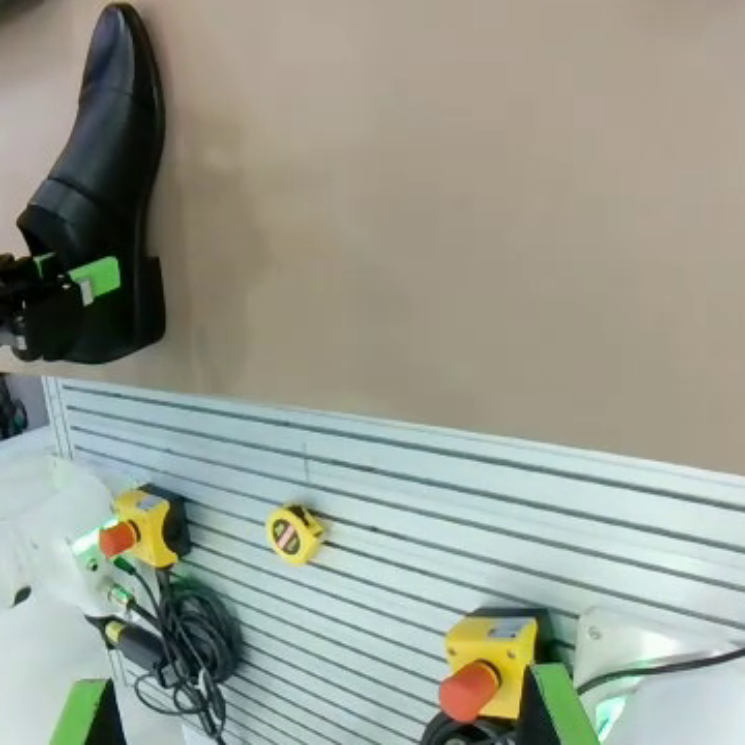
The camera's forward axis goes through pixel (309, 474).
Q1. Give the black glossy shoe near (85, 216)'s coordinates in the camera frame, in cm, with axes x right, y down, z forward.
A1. (-15.3, -17.9, 48.6)

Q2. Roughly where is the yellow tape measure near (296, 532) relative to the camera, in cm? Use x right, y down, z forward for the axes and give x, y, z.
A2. (-1.0, 5.8, 75.1)

